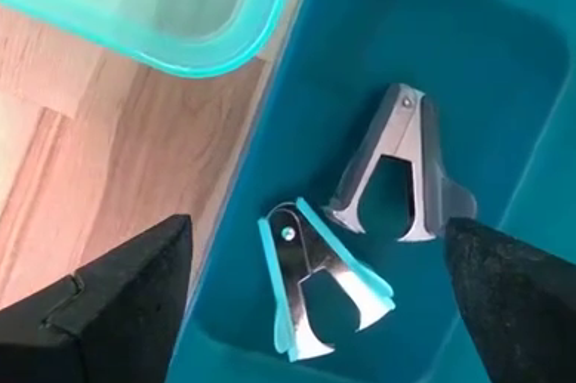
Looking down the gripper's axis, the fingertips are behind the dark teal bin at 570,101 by 90 mm.
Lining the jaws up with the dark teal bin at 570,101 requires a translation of 106 mm right and 14 mm up.
